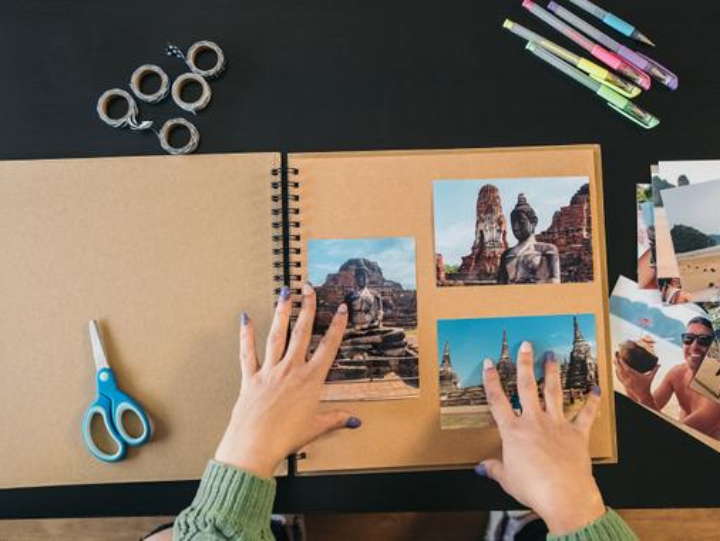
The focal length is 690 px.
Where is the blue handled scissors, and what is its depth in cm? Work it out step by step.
Location: (111, 407)
Edge pixels: (94, 319), (121, 459)
Size in the image = √((121 − 94)² + (459 − 319)²) = 143 px
True size ≈ 13.2 cm
Distance = focal length × true size ÷ size in the image = 690 × 13.2 ÷ 143 = 63.7 cm
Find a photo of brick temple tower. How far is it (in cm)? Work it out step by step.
Location: (480, 348)
Edge pixels: (438, 377), (594, 343)
Size in the image = √((594 − 438)² + (377 − 343)²) = 160 px
True size ≈ 15.2 cm
Distance = focal length × true size ÷ size in the image = 690 × 15.2 ÷ 160 = 65.5 cm
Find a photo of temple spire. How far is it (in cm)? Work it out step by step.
Location: (514, 232)
Edge pixels: (436, 234), (591, 231)
Size in the image = √((591 − 436)² + (234 − 231)²) = 155 px
True size ≈ 15.0 cm
Distance = focal length × true size ÷ size in the image = 690 × 15.0 ÷ 155 = 66.8 cm
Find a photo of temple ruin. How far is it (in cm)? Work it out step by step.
Location: (369, 315)
Edge pixels: (356, 239), (380, 399)
Size in the image = √((380 − 356)² + (399 − 239)²) = 162 px
True size ≈ 15.4 cm
Distance = focal length × true size ÷ size in the image = 690 × 15.4 ÷ 162 = 65.6 cm
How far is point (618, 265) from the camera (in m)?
0.666
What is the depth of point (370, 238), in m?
0.660
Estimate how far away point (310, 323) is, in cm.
64.4
